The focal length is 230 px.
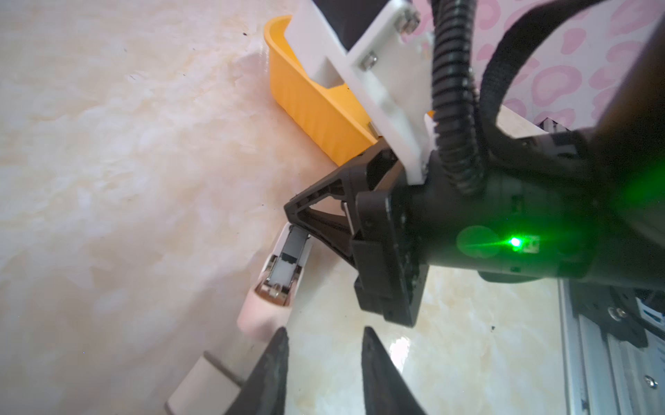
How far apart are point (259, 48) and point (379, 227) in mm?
353

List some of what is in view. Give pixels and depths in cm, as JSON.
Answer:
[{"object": "open stapler", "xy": [279, 273], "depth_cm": 15.9}, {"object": "grey strip", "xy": [293, 246], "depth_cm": 17.2}]

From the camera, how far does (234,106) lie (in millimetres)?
261

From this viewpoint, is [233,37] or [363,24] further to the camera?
[233,37]

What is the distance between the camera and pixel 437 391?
169mm

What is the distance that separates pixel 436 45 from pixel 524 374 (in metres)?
0.257

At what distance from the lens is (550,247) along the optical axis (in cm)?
7.9

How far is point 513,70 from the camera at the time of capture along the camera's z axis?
7.5 centimetres

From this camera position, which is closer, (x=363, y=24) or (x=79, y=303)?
(x=363, y=24)

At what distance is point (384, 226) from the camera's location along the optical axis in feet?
0.275

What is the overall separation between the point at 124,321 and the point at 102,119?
17.4 centimetres

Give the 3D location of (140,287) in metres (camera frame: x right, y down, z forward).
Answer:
(-0.121, 0.050, 0.154)

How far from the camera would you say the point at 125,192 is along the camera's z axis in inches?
7.20

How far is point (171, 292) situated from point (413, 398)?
0.522 ft

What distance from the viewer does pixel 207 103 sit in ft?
0.834

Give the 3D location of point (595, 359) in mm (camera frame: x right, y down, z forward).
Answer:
(255, 134, 217)

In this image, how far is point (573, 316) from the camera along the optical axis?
23.6cm

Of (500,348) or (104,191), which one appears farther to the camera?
(500,348)
